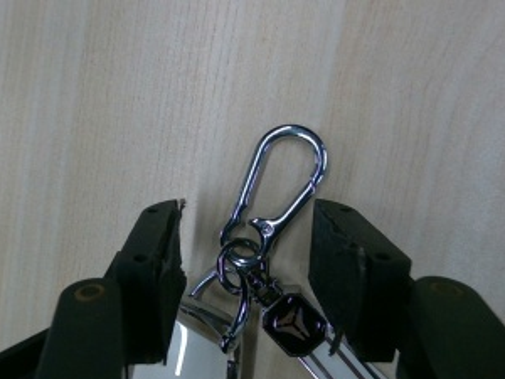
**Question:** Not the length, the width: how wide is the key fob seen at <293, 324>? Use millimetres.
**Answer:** 18 mm

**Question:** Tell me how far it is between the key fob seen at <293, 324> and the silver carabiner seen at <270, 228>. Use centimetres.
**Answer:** 2.9 cm

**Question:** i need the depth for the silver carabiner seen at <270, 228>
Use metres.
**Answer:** 0.111 m

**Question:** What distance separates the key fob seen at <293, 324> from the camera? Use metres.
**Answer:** 0.109 m

